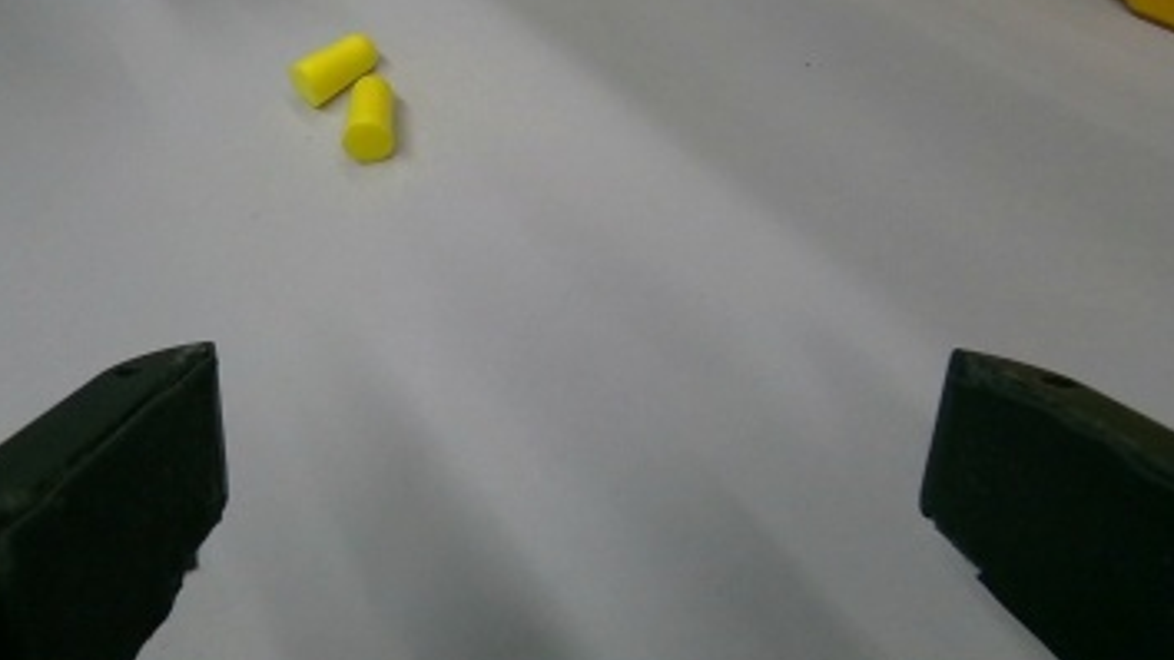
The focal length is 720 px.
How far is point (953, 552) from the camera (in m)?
0.116
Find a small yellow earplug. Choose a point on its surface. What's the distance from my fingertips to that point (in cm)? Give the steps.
Where the fingertips would meet: pixel (556, 353), depth ≈ 11.2 cm
Small yellow earplug: pixel (336, 64), depth ≈ 19.6 cm
Forward = object depth - fingertip depth = 19.6 - 11.2 = 8.4 cm
Right of the fingertips ≈ -5.3 cm
Down from the fingertips ≈ -7.4 cm
Total distance = √(forward² + right² + down²) = √(8.4² + (-5.3)² + (-7.4)²) = 12.4 cm
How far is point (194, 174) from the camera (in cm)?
19.1
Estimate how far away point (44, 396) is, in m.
0.157
